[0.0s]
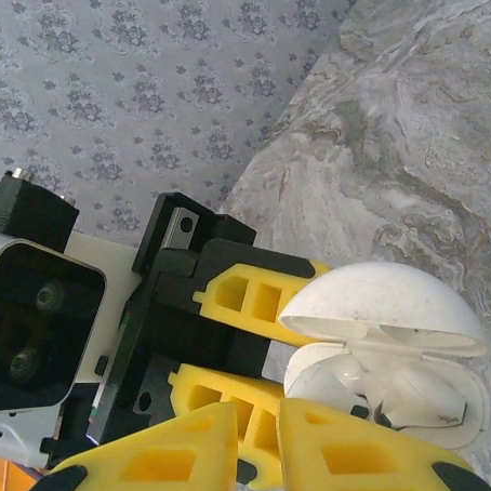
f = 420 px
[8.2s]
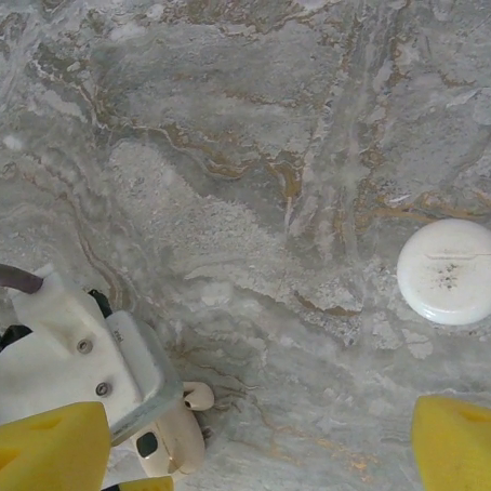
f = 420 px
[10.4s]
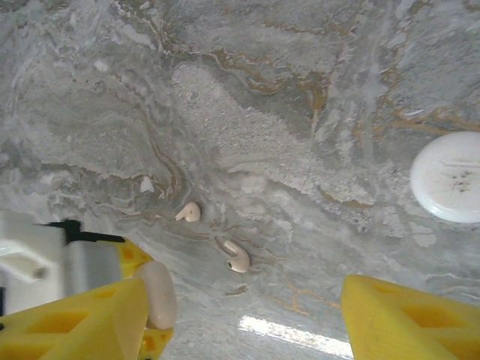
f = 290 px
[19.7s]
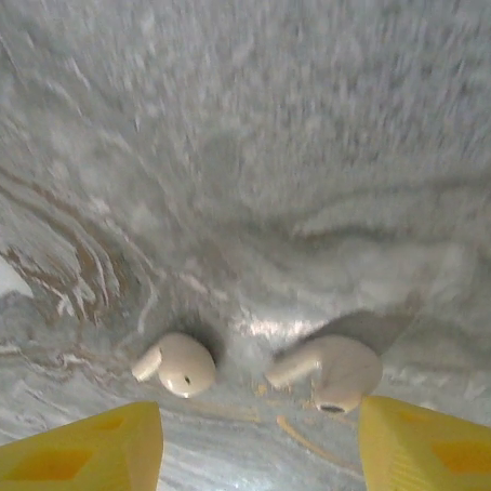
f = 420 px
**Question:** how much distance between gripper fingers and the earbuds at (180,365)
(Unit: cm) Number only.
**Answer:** 3.0

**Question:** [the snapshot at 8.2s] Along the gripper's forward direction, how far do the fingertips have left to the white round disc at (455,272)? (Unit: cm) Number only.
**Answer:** 9.9

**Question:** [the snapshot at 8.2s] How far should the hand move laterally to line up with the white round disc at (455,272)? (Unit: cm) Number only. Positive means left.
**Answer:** -8.9

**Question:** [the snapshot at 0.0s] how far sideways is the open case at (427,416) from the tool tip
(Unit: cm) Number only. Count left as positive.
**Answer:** -3.5

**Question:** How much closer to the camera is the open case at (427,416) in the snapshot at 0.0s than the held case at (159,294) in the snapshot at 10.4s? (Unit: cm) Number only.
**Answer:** 13.3

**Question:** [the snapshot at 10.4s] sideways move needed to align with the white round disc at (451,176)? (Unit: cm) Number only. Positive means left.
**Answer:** -11.1

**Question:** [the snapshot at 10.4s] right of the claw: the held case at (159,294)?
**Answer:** Nope

